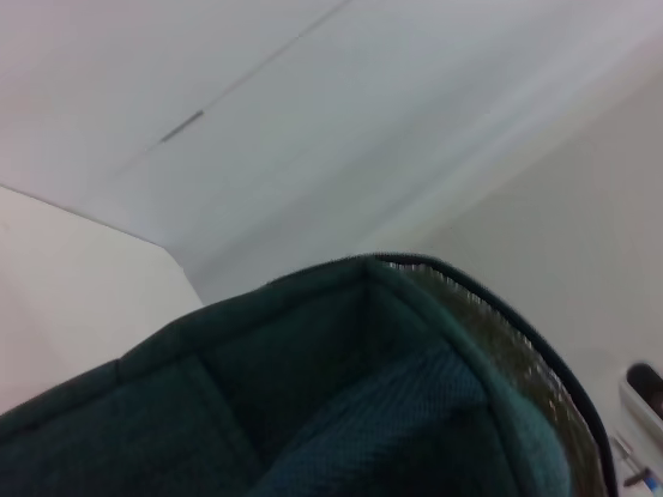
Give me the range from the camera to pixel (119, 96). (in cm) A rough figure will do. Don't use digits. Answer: fifty-three centimetres
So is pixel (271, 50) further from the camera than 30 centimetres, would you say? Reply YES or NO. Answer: YES
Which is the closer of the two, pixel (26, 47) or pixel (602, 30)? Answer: pixel (26, 47)
